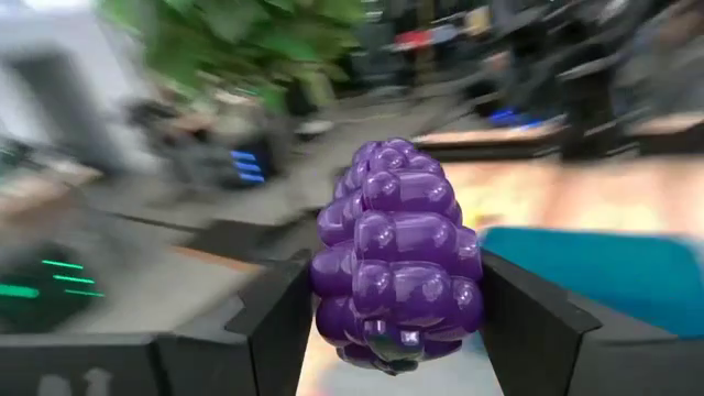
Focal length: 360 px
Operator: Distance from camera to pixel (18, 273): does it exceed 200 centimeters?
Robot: yes
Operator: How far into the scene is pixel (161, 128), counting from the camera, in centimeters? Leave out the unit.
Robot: 367.8
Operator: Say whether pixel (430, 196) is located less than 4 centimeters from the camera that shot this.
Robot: no
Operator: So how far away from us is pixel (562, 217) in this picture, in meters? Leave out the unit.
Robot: 0.494
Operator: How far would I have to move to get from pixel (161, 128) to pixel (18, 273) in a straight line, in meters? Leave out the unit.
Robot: 1.740
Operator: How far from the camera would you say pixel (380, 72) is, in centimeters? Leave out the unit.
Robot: 451.2
